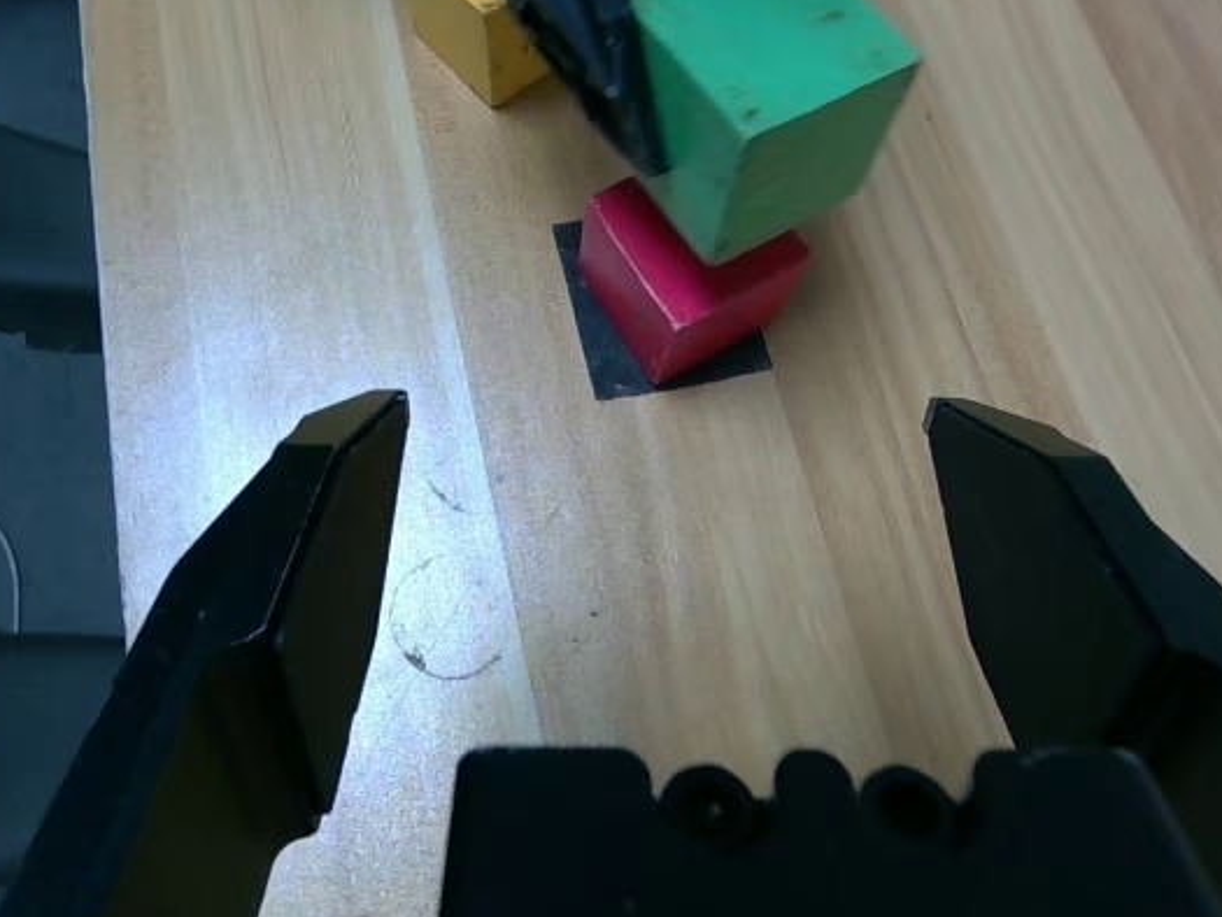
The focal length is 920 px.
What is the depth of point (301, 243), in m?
0.248
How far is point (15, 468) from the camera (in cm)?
98.3
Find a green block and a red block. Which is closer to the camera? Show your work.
Green block: at (780, 77), depth: about 16.2 cm
Red block: at (678, 310), depth: about 20.5 cm
Depths: 16.2 < 20.5
Closer to the camera: green block
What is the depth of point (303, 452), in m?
0.100
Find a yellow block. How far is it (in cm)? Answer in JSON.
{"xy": [466, 22], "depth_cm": 24.2}
